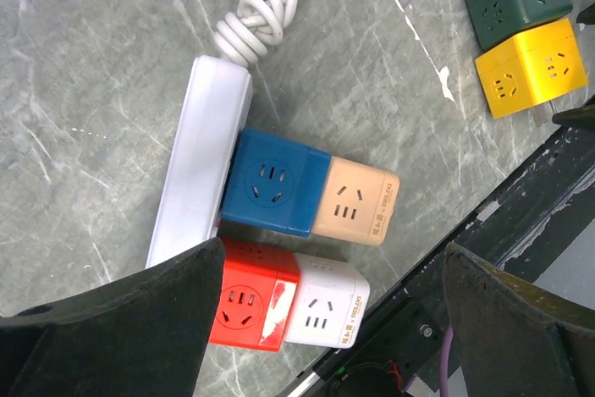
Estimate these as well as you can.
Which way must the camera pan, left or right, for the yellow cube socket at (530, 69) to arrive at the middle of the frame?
right
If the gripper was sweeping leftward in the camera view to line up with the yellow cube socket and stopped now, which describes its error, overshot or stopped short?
overshot
